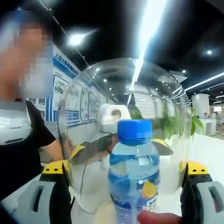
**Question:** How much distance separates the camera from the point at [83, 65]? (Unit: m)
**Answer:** 3.105 m

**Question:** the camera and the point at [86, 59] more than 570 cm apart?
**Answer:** No

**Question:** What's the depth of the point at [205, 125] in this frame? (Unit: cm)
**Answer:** 237.4 cm

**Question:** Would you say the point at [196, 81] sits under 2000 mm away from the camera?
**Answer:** No

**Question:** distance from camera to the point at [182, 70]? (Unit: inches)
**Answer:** 105.6 in

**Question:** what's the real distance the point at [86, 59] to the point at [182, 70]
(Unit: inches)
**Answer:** 136.0 in

